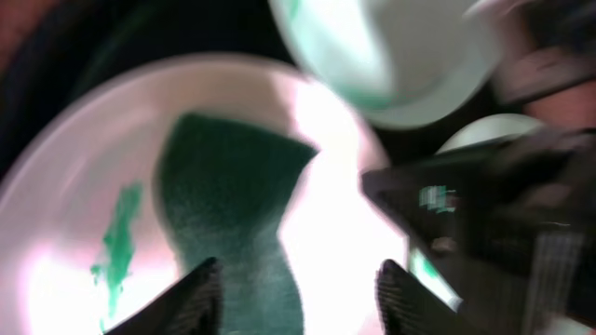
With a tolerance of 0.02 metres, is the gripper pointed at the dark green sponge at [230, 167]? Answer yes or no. no
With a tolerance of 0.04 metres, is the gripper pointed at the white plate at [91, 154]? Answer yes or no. no
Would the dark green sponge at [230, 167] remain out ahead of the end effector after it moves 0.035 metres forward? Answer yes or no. yes
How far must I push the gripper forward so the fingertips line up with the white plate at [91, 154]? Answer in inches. 1.8 inches
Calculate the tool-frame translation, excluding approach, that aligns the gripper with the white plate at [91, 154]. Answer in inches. left 3.4 inches; up 0.9 inches
